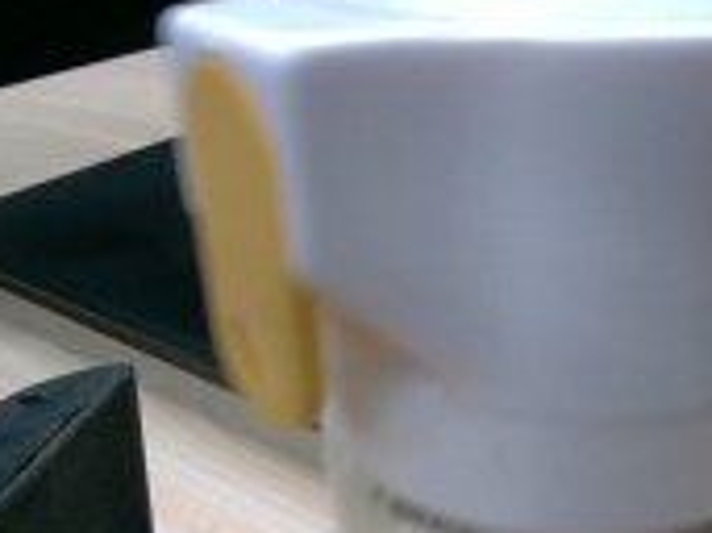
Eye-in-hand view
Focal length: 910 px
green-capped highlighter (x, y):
Not visible.
jar (x, y):
560,343
